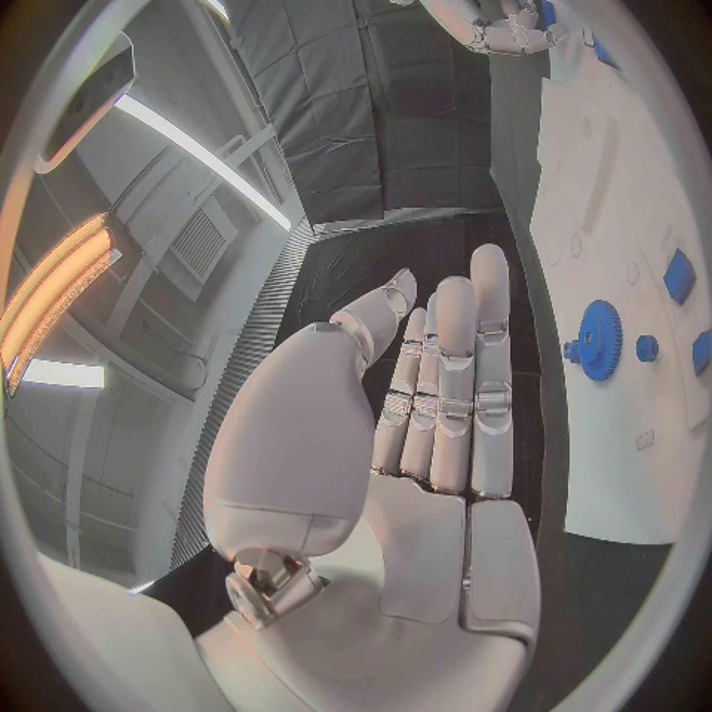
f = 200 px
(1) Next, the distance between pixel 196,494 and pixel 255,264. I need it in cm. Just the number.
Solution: 148.8
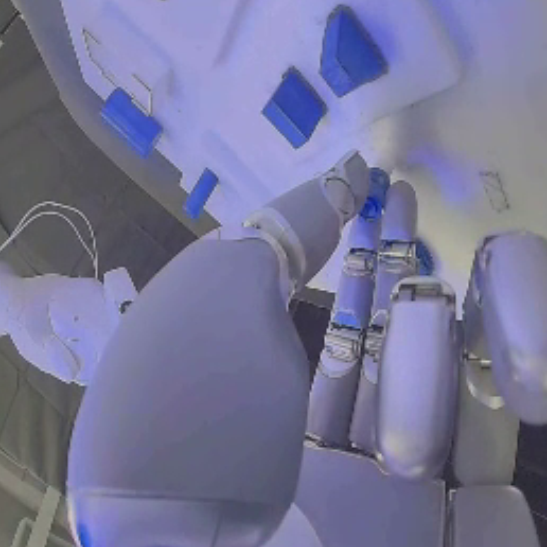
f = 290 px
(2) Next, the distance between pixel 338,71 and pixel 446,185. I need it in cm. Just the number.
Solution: 7.0
